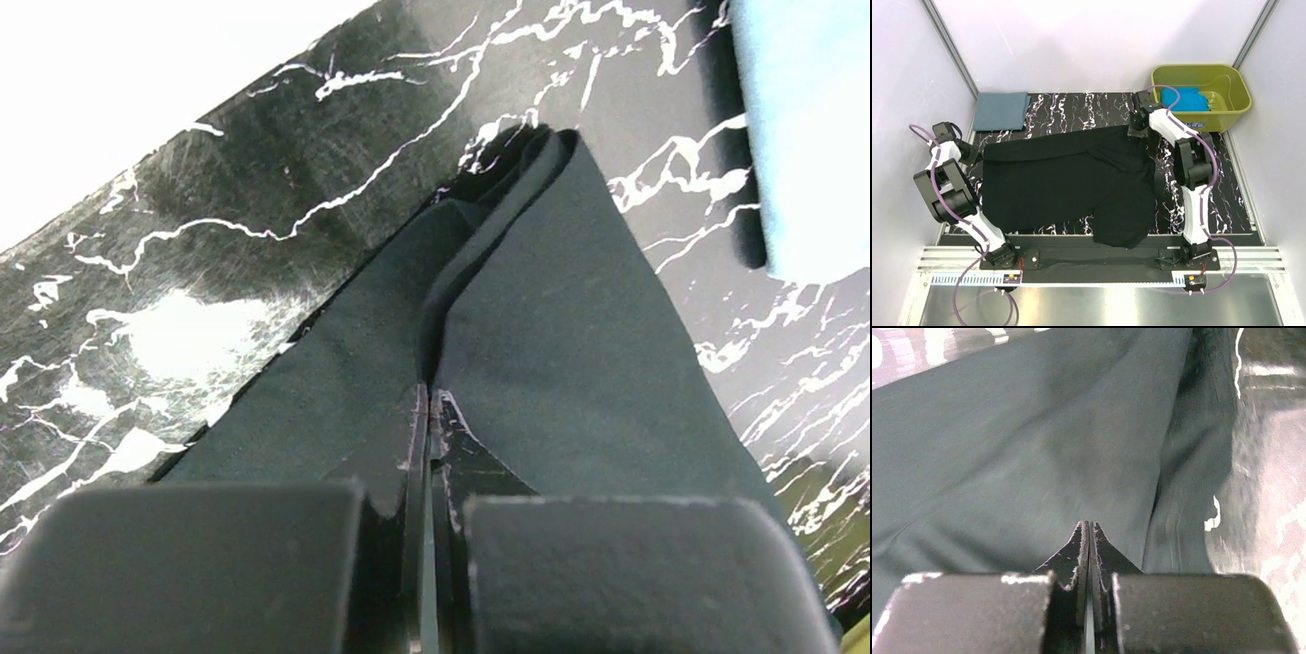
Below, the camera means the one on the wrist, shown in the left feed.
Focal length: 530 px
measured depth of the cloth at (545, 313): 205 mm
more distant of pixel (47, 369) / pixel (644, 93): Pixel (644, 93)
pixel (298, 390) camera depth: 194 mm
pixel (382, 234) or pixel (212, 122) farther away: Pixel (382, 234)
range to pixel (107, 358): 167 mm
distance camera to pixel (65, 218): 146 mm
